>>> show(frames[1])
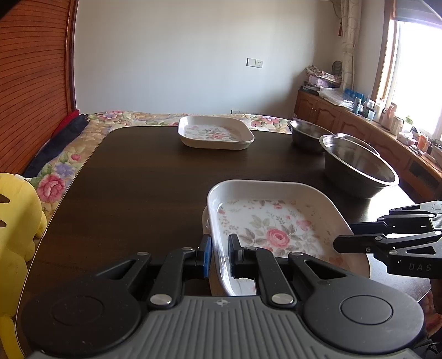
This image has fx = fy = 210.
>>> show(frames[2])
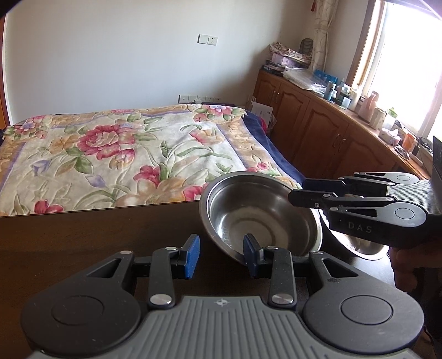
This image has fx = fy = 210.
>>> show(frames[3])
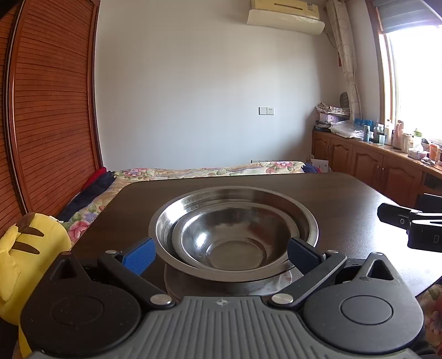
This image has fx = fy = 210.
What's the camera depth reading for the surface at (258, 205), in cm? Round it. Its depth is about 26 cm.
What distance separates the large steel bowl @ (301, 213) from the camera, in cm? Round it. That's 22 cm.
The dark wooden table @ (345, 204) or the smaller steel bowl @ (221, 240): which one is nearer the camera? The smaller steel bowl is the nearer one.
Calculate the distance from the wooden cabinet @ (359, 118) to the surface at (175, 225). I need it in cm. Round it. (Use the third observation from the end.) ~168 cm
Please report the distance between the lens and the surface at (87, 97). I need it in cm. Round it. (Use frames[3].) The surface at (87, 97) sits about 99 cm away.
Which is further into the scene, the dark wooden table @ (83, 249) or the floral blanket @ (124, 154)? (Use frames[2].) The floral blanket is the farther one.
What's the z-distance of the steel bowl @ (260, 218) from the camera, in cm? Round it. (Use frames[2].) The steel bowl @ (260, 218) sits about 22 cm away.
